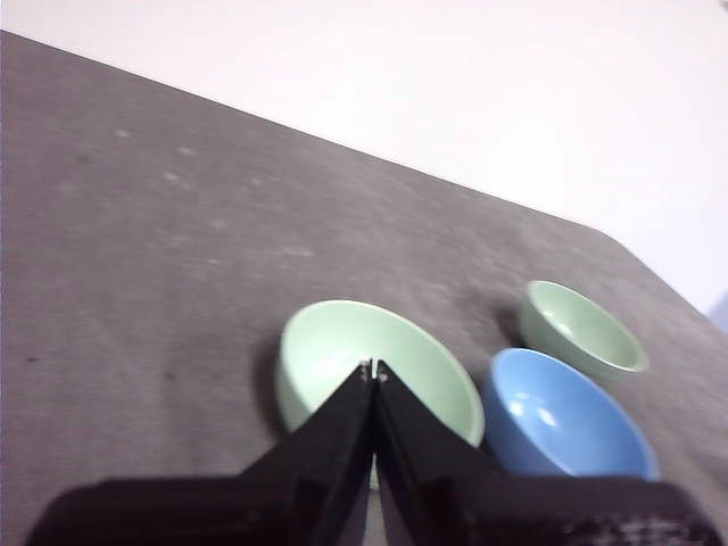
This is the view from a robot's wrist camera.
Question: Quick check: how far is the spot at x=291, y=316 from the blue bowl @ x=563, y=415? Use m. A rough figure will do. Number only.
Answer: 0.25

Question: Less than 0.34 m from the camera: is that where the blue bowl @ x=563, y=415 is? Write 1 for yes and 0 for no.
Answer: 0

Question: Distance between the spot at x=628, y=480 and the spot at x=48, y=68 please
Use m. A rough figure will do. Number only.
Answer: 0.70

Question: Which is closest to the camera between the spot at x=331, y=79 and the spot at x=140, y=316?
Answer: spot at x=140, y=316

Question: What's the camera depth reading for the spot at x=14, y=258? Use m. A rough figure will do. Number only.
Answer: 0.34

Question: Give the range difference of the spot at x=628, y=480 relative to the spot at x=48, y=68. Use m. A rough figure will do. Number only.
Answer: -0.52

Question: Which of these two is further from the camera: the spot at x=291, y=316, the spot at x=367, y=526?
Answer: spot at x=291, y=316

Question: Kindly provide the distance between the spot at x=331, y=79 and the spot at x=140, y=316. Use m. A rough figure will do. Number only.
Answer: 0.54

